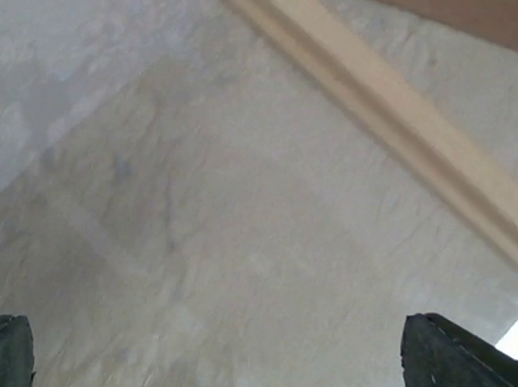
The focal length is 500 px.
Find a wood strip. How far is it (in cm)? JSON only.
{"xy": [457, 171], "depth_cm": 19.7}
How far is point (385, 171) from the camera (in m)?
0.205
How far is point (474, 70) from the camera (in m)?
0.226
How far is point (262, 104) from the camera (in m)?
0.203
